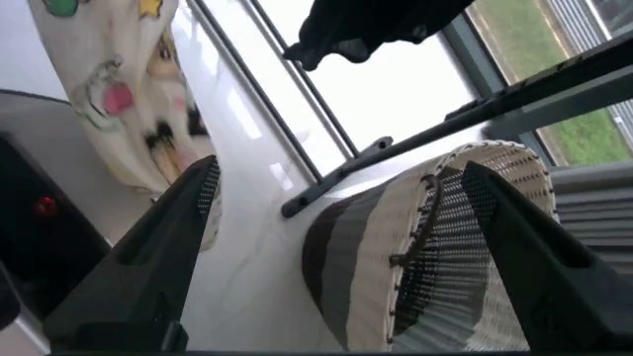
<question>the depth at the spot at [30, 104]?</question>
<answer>0.486 meters</answer>
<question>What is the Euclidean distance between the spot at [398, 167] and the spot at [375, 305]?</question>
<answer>0.640 meters</answer>
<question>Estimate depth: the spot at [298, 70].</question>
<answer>0.967 meters</answer>
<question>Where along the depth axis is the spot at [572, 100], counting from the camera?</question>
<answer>0.992 meters</answer>
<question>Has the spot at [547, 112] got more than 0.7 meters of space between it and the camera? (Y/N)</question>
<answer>Y</answer>
